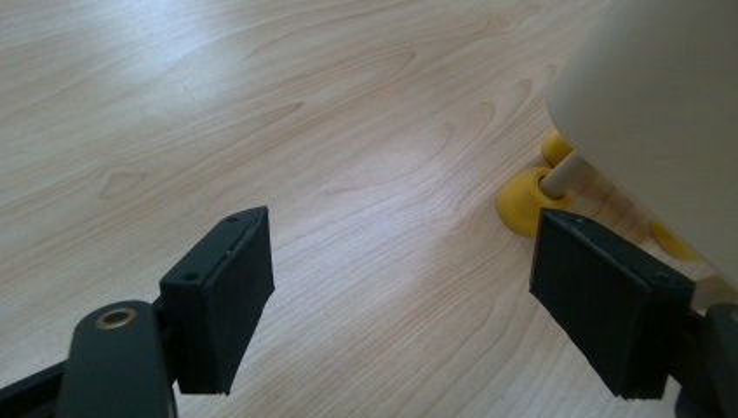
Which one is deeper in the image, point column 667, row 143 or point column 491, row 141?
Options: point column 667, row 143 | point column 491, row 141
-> point column 491, row 141
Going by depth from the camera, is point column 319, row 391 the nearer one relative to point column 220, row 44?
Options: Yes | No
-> Yes
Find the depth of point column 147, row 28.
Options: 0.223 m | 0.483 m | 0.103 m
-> 0.223 m
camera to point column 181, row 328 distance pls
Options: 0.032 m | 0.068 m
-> 0.068 m
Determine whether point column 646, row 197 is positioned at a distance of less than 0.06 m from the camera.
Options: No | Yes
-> No
